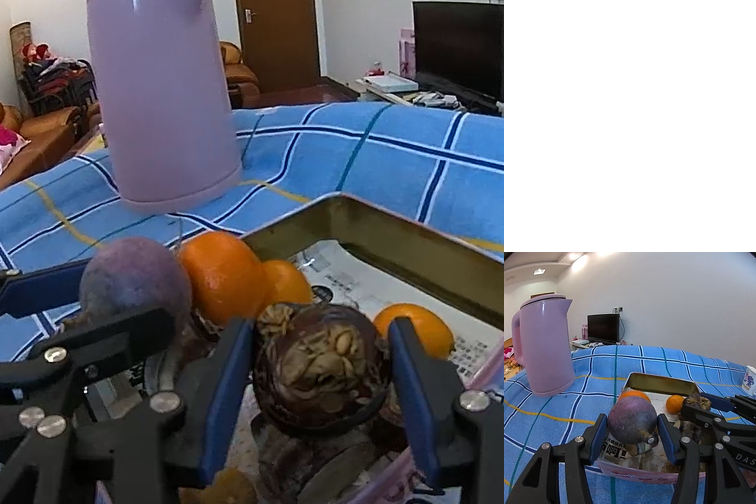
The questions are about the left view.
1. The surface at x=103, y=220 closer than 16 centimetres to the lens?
no
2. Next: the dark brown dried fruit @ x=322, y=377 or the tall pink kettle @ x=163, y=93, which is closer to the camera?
the dark brown dried fruit
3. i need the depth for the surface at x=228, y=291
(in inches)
about 6.4 inches
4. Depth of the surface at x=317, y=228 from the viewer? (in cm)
about 25.7 centimetres
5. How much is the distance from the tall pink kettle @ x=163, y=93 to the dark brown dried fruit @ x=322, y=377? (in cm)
about 29.3 centimetres
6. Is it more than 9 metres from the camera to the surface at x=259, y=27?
no
